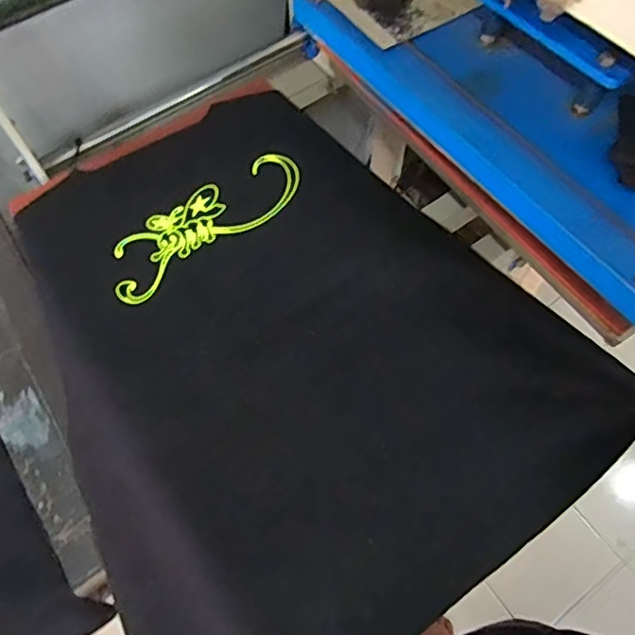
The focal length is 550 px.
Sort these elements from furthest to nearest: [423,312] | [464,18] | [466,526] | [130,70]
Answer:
[130,70]
[464,18]
[423,312]
[466,526]

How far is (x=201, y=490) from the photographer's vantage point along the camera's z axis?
56.8 cm

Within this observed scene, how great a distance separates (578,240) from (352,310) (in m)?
0.246

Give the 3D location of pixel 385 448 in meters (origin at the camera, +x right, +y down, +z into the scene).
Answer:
(0.073, 0.143, 0.603)

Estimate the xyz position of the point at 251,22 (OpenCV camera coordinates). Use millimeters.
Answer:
(-130, -581, 1095)

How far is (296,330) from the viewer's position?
0.645 m

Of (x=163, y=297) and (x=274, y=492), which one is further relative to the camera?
(x=163, y=297)

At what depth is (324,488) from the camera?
1.931 feet

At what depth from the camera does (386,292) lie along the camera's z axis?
64.3 cm

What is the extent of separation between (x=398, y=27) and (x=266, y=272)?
356mm

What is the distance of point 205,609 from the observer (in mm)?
525

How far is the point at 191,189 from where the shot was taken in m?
0.740

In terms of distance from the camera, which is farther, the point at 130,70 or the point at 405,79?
the point at 130,70

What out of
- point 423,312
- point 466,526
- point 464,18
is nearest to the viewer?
point 466,526

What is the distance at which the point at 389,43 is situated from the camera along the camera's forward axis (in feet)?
2.300

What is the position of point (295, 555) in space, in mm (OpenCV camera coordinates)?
(-23, 240, 557)

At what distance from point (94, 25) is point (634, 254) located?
959mm

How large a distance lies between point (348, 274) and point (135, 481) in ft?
1.079

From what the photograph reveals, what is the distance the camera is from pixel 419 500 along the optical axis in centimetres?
58.4

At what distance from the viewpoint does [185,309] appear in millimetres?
656

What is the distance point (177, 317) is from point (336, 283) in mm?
193

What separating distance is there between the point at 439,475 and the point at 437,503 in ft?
0.092

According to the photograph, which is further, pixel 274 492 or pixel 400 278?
pixel 400 278
